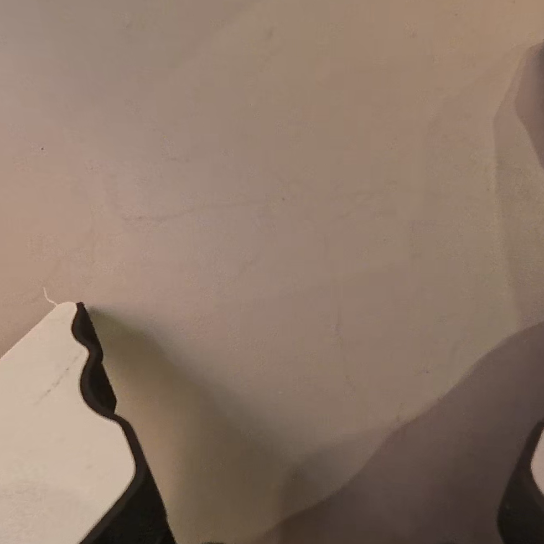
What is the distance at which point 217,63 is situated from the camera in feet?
0.49

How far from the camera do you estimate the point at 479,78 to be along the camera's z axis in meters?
0.14

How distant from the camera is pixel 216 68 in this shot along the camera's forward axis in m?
0.15

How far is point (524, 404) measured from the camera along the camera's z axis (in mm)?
117

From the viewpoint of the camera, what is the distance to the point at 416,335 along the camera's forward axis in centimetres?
12.5

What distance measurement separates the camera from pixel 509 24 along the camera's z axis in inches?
5.43

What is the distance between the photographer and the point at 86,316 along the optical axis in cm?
11.7

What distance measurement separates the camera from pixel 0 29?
16.3 centimetres
